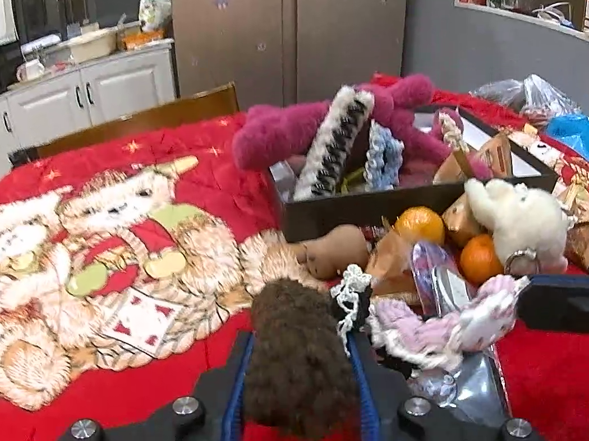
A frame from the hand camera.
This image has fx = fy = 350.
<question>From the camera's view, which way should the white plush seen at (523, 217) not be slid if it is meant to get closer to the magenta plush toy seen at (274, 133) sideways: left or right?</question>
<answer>Right</answer>
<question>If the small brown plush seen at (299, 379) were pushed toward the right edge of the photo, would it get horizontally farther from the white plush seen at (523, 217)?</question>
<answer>No</answer>
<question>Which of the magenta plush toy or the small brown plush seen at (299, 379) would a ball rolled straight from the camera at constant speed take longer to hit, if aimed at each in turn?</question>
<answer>The magenta plush toy</answer>
